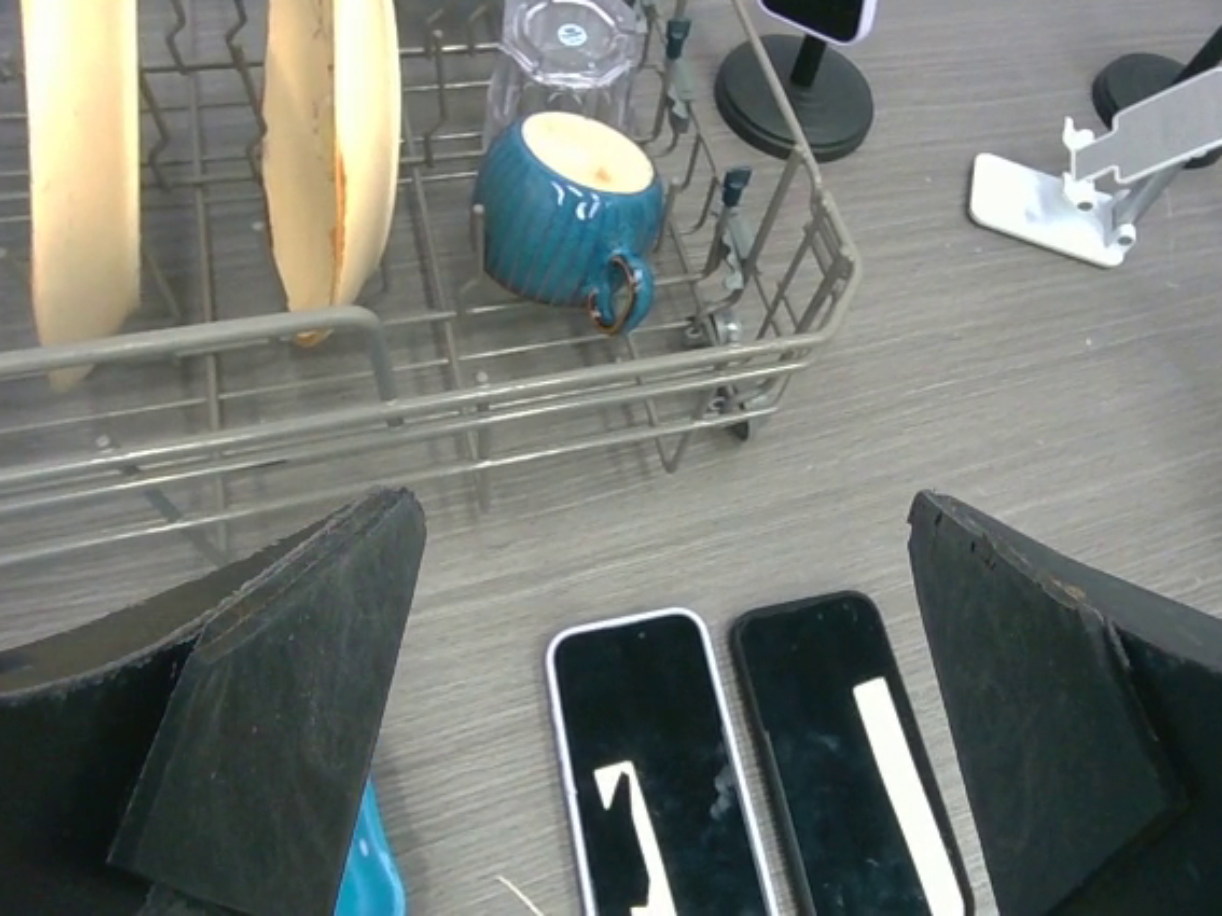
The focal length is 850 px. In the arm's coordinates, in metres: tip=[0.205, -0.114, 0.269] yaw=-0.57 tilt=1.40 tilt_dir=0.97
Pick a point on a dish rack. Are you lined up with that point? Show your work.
Dish rack: pixel (205, 343)
Spot straight below the gripper: (570, 731)
Error right in the image ≈ -0.105 m
Error up in the image ≈ 0.058 m
Image right, in the arm's axes = (cos(yaw), sin(yaw)) = (cos(-0.57), sin(-0.57)) = (0.842, -0.540)
Image up, in the arm's axes = (-sin(yaw), cos(yaw)) = (0.540, 0.842)
Move = error right × image right + error up × image up = -0.105 × (0.842, -0.540) + 0.058 × (0.540, 0.842) = (-0.057, 0.106) m
Goal = tip + move = (0.205, -0.114) + (-0.057, 0.106) = (0.148, -0.008) m
Length of the move = √((-0.057)² + 0.106²) = 0.120 m
Lined up (within 0.02 m)? 0.120 ≥ 0.02, so no
